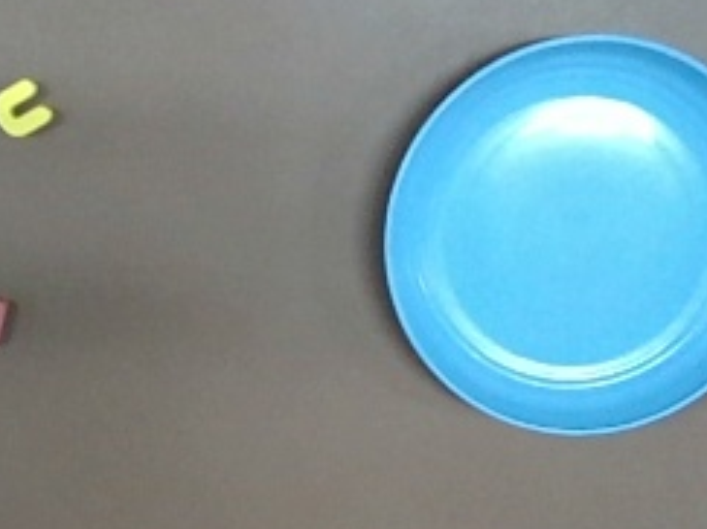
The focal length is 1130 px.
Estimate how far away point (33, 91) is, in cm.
54.1
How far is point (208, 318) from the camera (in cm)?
57.0
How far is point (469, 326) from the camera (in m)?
0.567
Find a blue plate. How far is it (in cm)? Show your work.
Location: (586, 233)
Edges: (587, 36), (587, 434)
Span in the image = 434 − 36 = 398 px
True span ≈ 19.6 cm
Distance from the camera = focal length × true span / span in the image = 1130 × 19.6 / 398 = 55.6 cm
